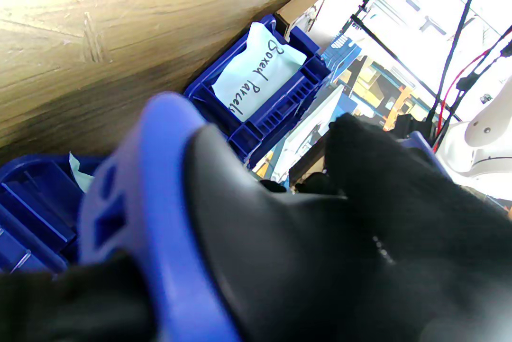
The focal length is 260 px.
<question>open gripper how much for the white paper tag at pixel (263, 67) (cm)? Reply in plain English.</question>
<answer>From the image, the width of the white paper tag at pixel (263, 67) is estimated at 8 cm.</answer>
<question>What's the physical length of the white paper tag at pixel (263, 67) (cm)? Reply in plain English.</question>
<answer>End to end, the white paper tag at pixel (263, 67) spans about 13 cm.</answer>
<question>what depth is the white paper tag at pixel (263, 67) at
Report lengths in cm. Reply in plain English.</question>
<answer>Judging by eye, the white paper tag at pixel (263, 67) is 40 cm from the camera.</answer>
